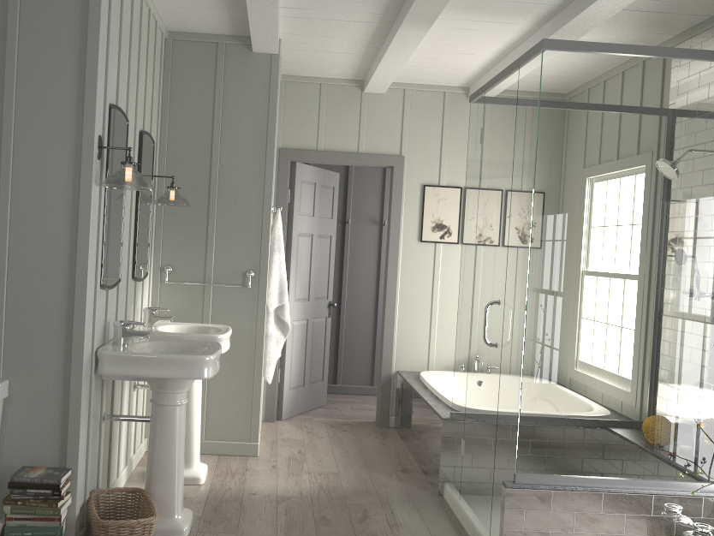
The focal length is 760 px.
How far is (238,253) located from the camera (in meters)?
5.00

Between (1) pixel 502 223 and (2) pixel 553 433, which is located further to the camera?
(1) pixel 502 223

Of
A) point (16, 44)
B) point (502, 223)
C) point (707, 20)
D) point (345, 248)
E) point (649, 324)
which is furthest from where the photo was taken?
point (345, 248)

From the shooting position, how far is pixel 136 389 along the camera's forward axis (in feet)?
14.9

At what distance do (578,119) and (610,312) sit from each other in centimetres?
84

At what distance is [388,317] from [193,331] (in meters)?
1.94

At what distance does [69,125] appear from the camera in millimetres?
3161

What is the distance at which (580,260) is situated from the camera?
10.9 feet

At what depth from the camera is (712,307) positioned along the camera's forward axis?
3384mm

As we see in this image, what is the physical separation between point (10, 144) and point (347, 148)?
10.8ft

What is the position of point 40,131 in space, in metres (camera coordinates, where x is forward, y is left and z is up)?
(3.15, 1.35, 0.58)

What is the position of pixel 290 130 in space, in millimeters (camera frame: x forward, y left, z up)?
(6026, 530, 1099)

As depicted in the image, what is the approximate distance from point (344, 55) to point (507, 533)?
11.2 ft

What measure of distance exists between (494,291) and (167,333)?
1.80 meters

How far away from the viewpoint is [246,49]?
4966 mm

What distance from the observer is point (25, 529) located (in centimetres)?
301

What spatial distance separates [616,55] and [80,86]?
2.29 metres

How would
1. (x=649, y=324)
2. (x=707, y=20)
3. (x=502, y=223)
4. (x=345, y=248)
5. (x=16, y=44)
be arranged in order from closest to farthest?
(x=16, y=44)
(x=649, y=324)
(x=502, y=223)
(x=707, y=20)
(x=345, y=248)

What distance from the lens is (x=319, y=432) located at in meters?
5.82

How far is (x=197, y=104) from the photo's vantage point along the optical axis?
4942 mm

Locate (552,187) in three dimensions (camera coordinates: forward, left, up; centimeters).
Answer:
(329, -83, 35)

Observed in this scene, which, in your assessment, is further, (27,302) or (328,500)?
(328,500)

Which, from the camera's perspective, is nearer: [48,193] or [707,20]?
[48,193]
